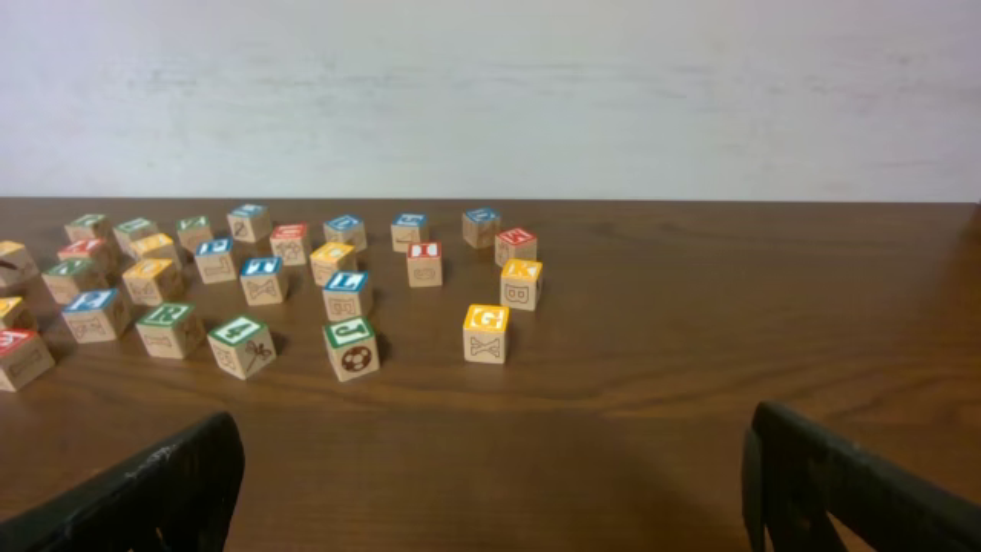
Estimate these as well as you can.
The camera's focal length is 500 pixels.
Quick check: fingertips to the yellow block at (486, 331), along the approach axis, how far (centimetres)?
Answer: 22.7
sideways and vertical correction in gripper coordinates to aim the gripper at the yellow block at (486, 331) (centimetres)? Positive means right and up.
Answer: [-0.1, -11.0]
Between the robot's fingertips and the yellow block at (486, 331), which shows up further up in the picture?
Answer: the yellow block at (486, 331)
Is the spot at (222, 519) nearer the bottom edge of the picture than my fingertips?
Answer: yes
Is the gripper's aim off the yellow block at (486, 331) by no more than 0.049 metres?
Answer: no
